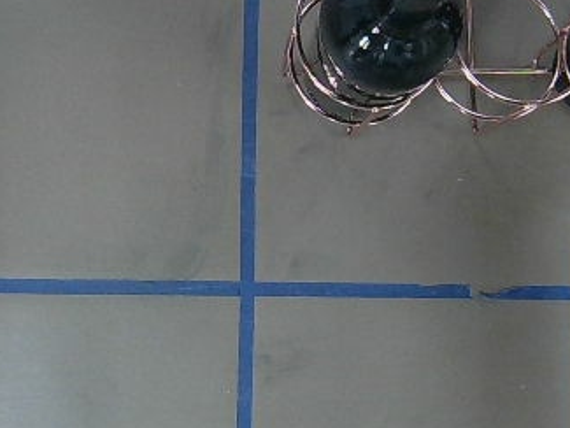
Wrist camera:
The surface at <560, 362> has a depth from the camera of 55.1 cm.
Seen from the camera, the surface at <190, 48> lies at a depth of 55.2 cm.
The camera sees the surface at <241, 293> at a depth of 54.5 cm.
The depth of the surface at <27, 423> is 53.5 cm.
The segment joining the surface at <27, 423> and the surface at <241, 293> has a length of 16.4 cm.
